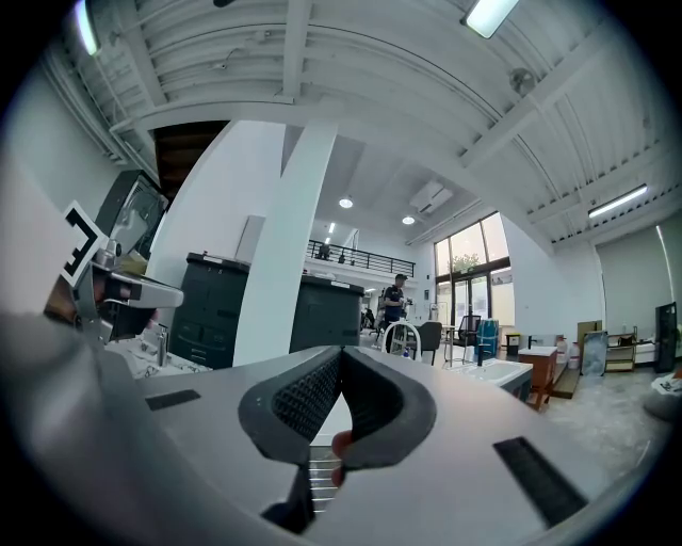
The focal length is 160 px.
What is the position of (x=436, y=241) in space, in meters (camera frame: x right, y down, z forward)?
(4.238, -1.252, 6.590)

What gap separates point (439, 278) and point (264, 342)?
6927 millimetres

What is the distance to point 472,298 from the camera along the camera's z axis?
14.475 ft

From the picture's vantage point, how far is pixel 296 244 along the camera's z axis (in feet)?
2.342

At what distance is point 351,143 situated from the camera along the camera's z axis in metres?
4.013

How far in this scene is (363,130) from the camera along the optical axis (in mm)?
1176

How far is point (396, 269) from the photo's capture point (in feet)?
23.076

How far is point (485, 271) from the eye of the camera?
160.63 inches

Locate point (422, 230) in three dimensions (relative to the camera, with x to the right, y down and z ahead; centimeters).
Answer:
(367.0, -175.9, 680.6)

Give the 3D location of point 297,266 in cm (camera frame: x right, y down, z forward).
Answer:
(-19.6, -1.5, 69.6)

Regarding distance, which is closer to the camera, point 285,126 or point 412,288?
point 285,126

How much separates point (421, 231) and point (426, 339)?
20.145 feet

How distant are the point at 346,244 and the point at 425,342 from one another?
5679mm

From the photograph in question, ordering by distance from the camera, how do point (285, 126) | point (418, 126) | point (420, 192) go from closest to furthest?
point (418, 126)
point (285, 126)
point (420, 192)

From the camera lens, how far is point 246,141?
1413 mm

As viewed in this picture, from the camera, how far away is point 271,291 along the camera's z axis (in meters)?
0.639

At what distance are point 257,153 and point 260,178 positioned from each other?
1.413 ft

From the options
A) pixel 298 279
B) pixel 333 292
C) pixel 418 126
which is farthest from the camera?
pixel 418 126

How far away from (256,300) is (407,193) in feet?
20.074

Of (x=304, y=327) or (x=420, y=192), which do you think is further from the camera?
(x=420, y=192)

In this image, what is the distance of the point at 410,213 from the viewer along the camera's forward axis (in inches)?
246.23

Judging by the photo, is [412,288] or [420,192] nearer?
[420,192]

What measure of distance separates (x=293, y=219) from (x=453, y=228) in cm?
687.6
